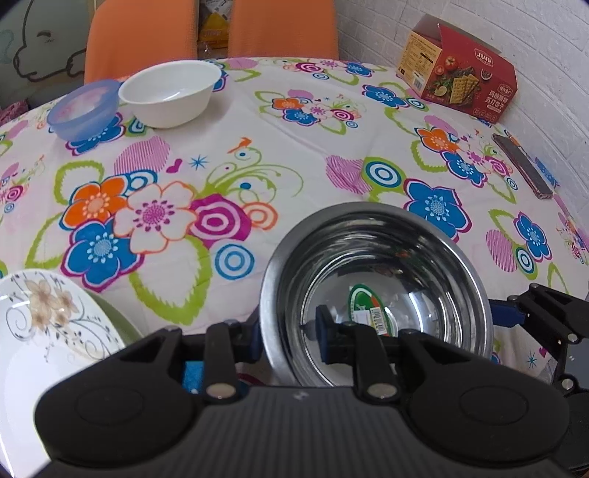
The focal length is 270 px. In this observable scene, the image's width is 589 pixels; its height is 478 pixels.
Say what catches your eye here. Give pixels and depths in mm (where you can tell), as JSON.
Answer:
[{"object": "flowered white plate", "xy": [44, 331]}, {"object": "red cracker box", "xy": [460, 86], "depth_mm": 395}, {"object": "blue plastic bowl", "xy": [83, 109]}, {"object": "white bowl", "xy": [169, 94], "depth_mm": 277}, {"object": "steel bowl", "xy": [379, 292], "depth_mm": 176}, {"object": "phone", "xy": [523, 166], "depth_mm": 371}]

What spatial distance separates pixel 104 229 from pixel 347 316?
7.77 inches

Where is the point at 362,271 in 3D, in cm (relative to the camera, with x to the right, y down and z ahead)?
(3.9, 1.8, 17.9)

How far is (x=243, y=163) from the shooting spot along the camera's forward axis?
0.793 ft

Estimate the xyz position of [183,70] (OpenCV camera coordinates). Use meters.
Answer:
(-0.149, -0.216, 0.265)

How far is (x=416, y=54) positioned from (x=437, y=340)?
0.535 m

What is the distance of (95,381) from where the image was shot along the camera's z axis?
0.050m

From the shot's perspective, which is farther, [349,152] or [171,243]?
[349,152]

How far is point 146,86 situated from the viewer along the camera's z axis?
249 millimetres

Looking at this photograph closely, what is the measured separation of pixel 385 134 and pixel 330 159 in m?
0.105

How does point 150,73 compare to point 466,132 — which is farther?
point 466,132

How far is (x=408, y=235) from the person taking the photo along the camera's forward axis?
0.172 m

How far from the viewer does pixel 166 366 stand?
2.62 inches

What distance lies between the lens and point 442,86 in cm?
39.7

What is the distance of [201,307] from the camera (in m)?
0.165

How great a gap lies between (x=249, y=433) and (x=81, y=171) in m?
0.292

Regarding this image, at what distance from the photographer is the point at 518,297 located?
0.497 ft

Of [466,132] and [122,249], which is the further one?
[466,132]
